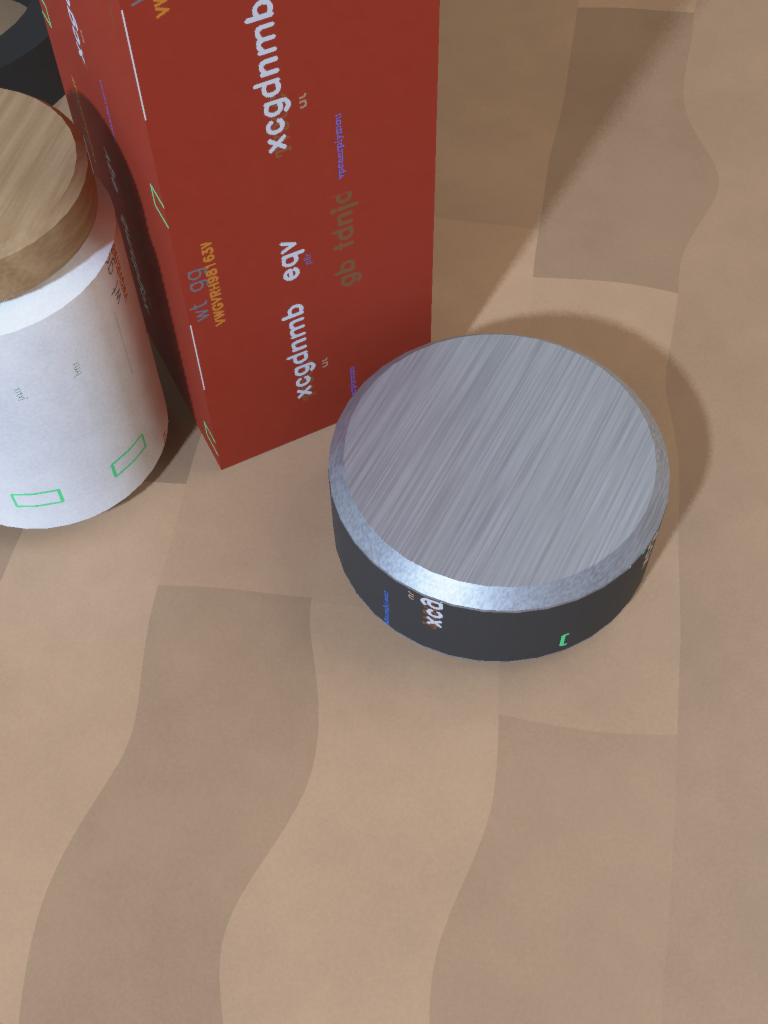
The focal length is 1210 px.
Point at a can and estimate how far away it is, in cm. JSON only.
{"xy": [496, 495], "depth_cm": 29.3}
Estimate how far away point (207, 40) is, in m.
0.233
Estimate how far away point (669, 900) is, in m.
0.274
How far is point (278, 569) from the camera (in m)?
0.323
